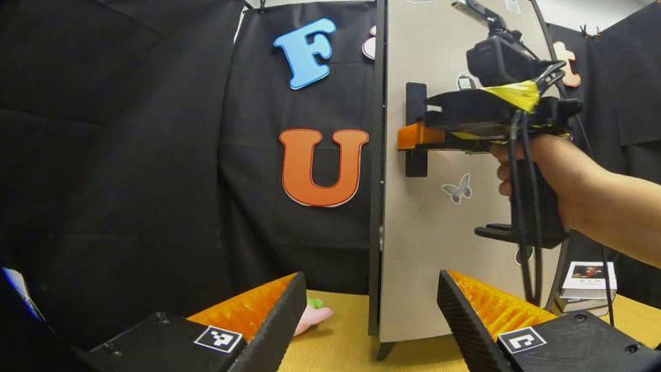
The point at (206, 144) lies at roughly 857 mm from the camera.
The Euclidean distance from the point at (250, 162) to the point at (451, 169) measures 714 mm.
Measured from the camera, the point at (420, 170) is 383 mm away.
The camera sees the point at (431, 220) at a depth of 385 mm.
